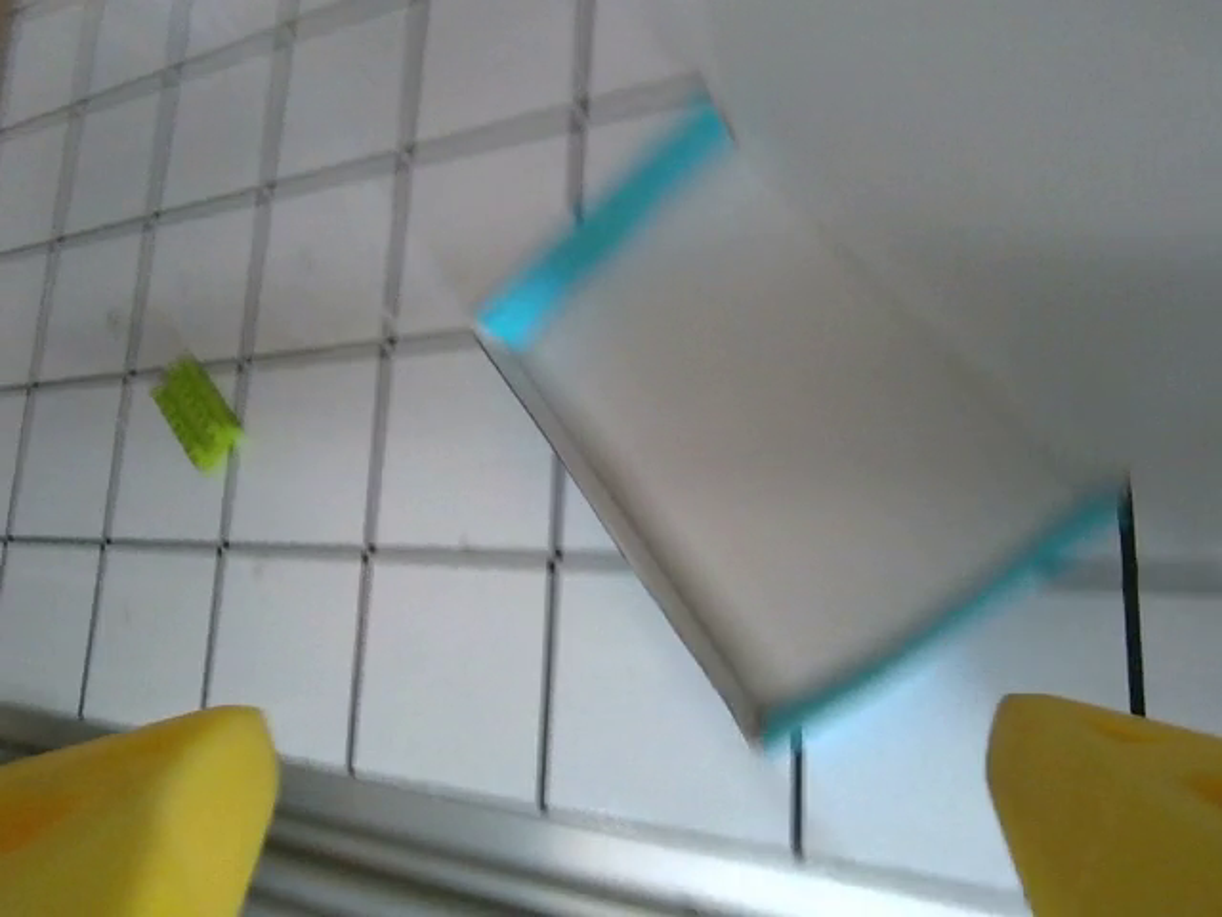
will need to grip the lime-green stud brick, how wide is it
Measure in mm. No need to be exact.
Roughly 33 millimeters.
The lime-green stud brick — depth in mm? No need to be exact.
Roughly 411 millimeters.
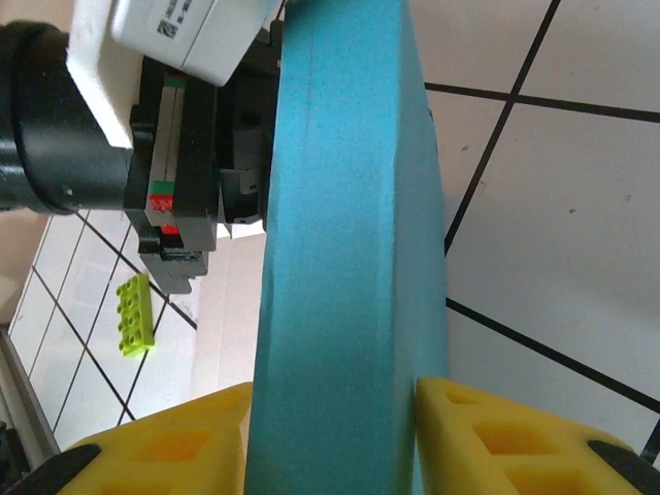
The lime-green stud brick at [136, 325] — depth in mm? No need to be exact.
Roughly 333 millimeters.
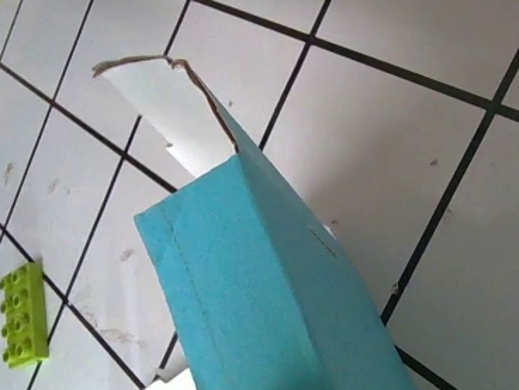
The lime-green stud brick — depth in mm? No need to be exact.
Roughly 359 millimeters.
